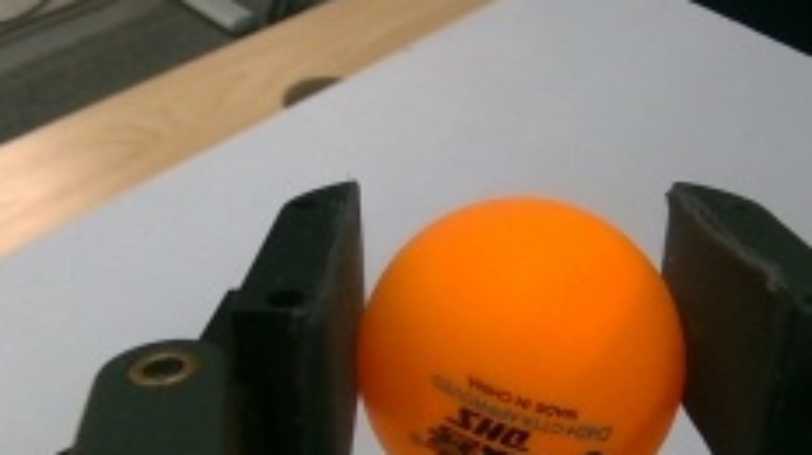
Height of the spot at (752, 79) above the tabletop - 0.000 m
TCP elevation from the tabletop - 0.173 m
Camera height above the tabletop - 0.251 m
